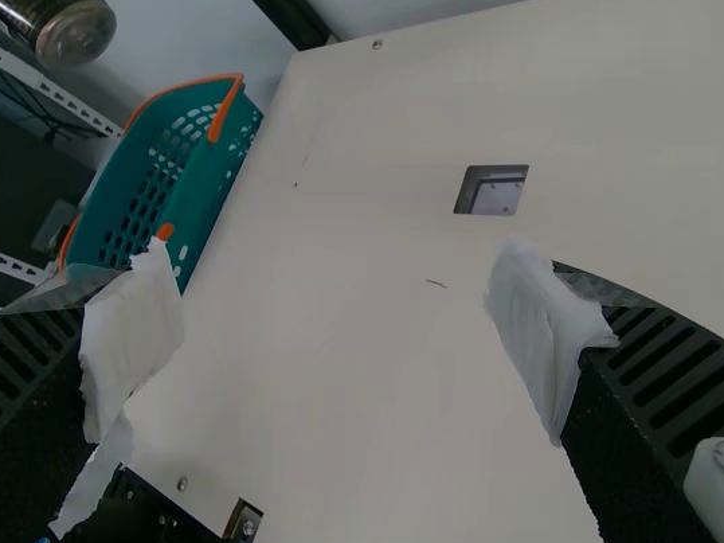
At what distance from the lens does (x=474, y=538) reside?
1.192 feet

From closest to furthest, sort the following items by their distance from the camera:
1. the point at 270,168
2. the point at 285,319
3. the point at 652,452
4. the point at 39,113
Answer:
1. the point at 652,452
2. the point at 285,319
3. the point at 270,168
4. the point at 39,113

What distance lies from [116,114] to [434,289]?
1211 mm

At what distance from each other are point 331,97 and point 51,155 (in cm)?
84.3

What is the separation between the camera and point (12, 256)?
1124 millimetres

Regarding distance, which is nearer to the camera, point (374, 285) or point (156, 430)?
point (374, 285)

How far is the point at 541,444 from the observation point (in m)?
0.363

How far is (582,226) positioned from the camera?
16.14 inches

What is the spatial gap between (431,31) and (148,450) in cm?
58.5

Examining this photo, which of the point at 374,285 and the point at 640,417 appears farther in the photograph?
the point at 374,285

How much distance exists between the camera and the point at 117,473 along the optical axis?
62.0cm

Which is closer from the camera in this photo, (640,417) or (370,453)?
(640,417)

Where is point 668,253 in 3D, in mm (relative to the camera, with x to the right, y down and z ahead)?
(215, -13, 365)

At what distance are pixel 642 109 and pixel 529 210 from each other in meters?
0.117

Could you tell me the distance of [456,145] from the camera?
519mm

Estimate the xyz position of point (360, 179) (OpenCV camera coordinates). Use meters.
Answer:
(-0.001, -0.100, 0.579)

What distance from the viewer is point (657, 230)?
376 mm

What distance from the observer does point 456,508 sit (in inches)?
14.91

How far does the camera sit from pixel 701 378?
0.069 m

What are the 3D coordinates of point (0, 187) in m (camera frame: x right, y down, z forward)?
(-0.765, -0.178, 1.114)

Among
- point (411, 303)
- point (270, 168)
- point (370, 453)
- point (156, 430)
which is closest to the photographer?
point (370, 453)

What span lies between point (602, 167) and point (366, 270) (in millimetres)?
230

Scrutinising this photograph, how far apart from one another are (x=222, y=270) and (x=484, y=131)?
357 mm
